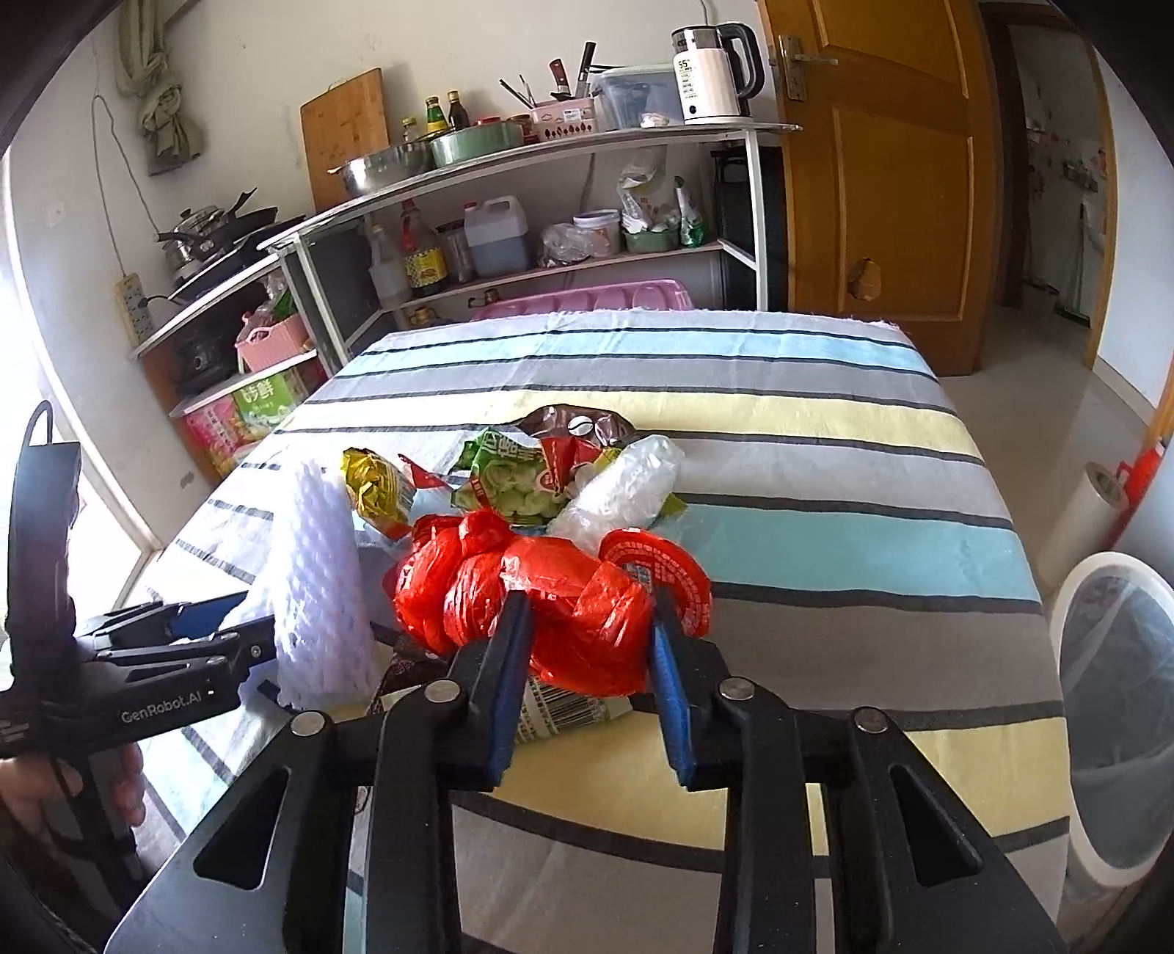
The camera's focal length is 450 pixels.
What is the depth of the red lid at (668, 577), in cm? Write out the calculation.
Actual span: about 4.0 cm
Edge pixels: (615, 530), (711, 614)
Span in the image = sqrt((711 - 615)^2 + (614 - 530)^2) = 128 px
Distance = focal length * actual span / span in the image = 450 * 4.0 / 128 = 14.1 cm
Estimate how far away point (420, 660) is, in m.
0.159
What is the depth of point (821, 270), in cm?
93.8
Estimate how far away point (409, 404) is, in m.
0.350
